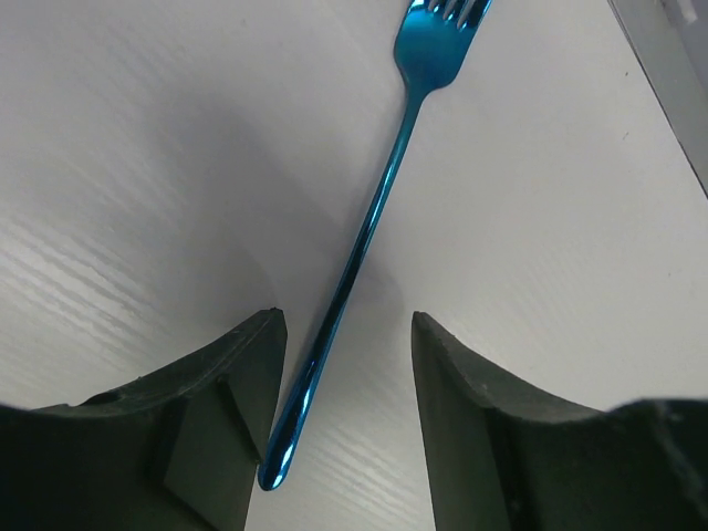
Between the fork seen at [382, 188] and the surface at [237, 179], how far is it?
47 mm.
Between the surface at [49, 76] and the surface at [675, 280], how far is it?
254 mm.
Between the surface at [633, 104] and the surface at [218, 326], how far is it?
177 mm.
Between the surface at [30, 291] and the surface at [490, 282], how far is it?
157 mm.
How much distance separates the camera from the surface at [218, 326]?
147 mm.
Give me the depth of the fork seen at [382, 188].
146 mm.
